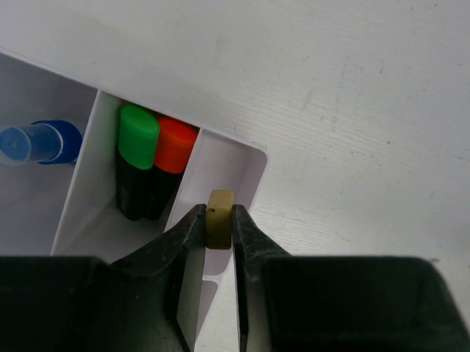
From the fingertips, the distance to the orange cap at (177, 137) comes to 55 millimeters.
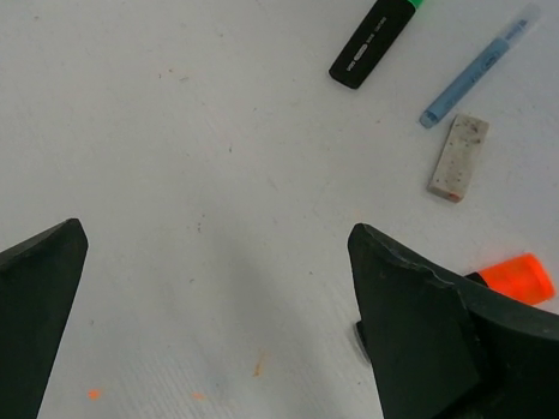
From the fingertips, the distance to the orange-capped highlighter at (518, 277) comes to 192 millimeters.
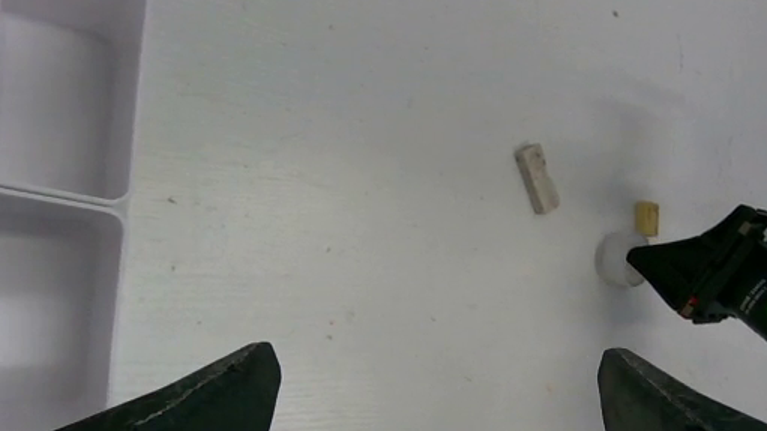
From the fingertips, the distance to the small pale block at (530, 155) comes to 344 millimeters.
